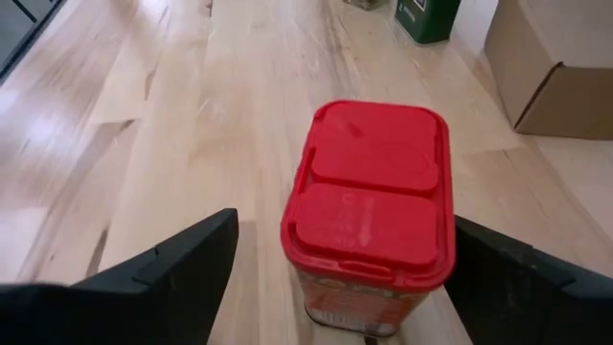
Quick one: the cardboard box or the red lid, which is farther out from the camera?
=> For the red lid versus the cardboard box, the deeper object is the cardboard box.
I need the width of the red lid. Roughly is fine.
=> The red lid is roughly 4 centimetres across.
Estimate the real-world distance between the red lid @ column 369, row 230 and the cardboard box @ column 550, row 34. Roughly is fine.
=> Measured in 3D, the distance from the red lid @ column 369, row 230 to the cardboard box @ column 550, row 34 is 19 centimetres.
